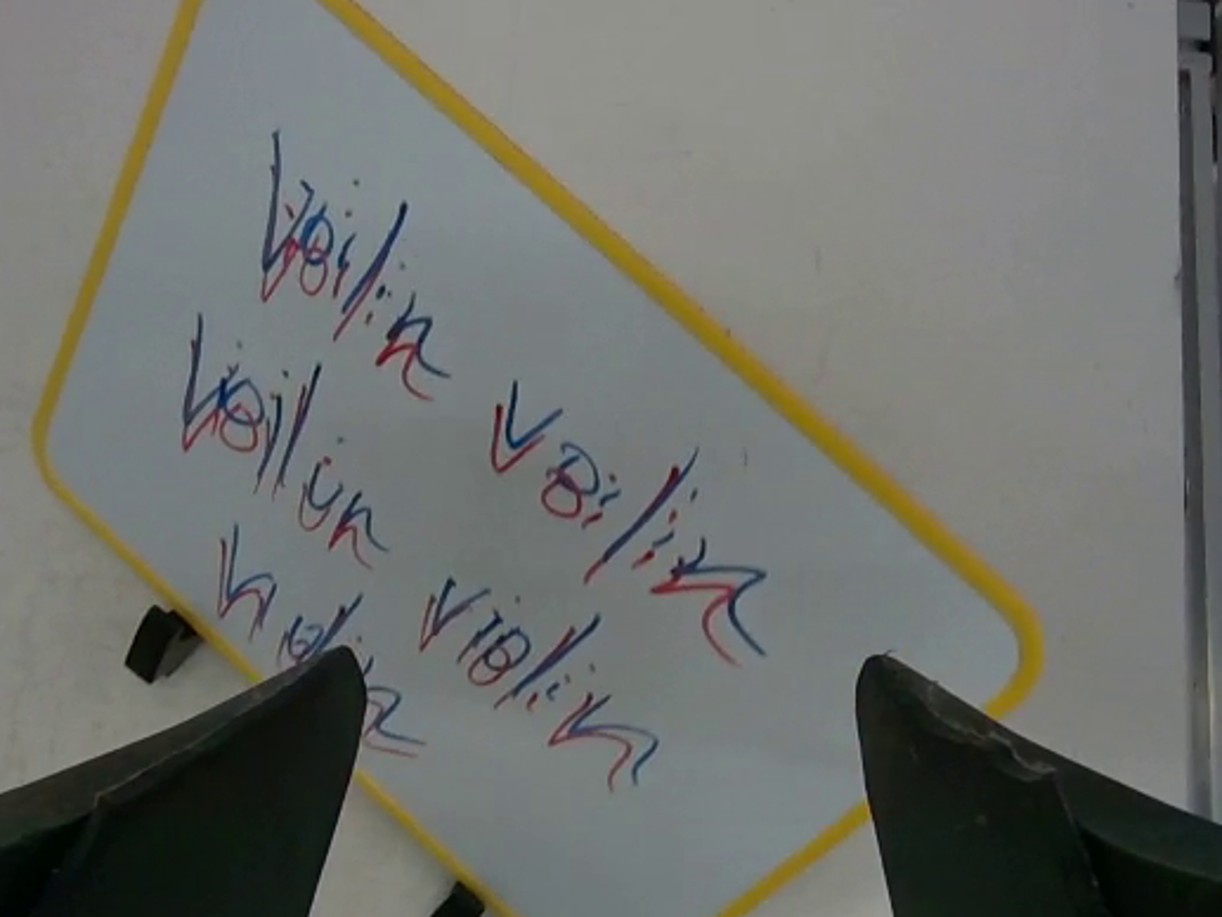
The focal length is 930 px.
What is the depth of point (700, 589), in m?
0.26
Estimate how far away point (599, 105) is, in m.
0.41
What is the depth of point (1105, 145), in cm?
43.6
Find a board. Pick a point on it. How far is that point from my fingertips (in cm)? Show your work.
Where the fingertips would meet: at (606, 677), depth ≈ 14.9 cm
Board: at (374, 400), depth ≈ 27.8 cm
Ahead = object depth - fingertip depth = 27.8 - 14.9 = 12.9 cm
Right of the fingertips ≈ -7.5 cm
Down from the fingertips ≈ -6.9 cm
Total distance = sqrt(ahead^2 + right^2 + down^2) = sqrt(12.9^2 + (-7.5)^2 + (-6.9)^2) = 16.4 cm
